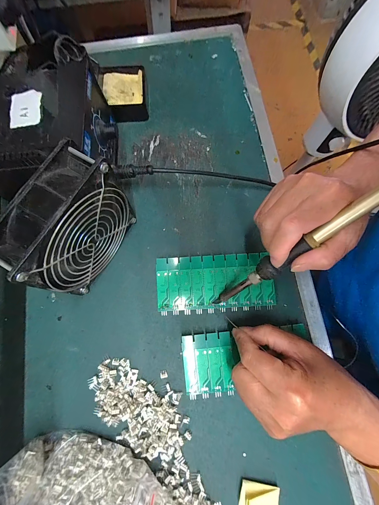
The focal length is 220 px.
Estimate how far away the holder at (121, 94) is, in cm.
32.0
